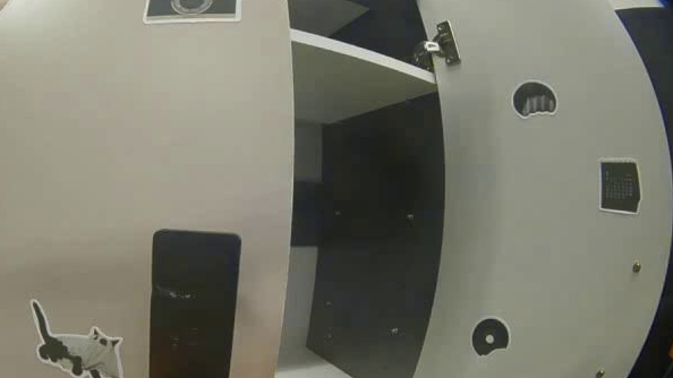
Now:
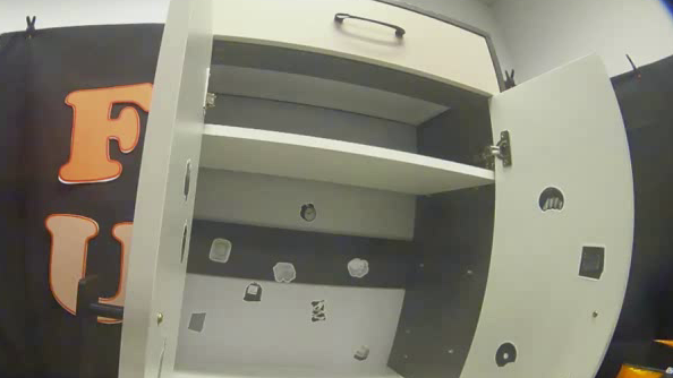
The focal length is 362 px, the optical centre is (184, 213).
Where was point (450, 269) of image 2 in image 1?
[380, 217]
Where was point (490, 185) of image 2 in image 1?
[430, 94]
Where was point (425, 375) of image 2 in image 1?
[363, 362]
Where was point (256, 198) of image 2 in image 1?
hidden
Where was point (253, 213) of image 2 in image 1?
hidden
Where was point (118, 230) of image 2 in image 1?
out of view
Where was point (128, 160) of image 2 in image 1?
out of view
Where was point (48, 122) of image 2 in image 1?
out of view
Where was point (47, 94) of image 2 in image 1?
out of view
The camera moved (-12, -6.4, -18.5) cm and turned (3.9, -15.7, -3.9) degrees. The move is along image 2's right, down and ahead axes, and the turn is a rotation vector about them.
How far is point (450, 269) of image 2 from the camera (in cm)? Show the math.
In image 1: (380, 217)
Lens distortion: too large to triangulate
Estimated depth ≈ 53.3 cm
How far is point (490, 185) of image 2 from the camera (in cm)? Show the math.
In image 1: (430, 94)
Lens distortion: too large to triangulate
Estimated depth ≈ 43.6 cm
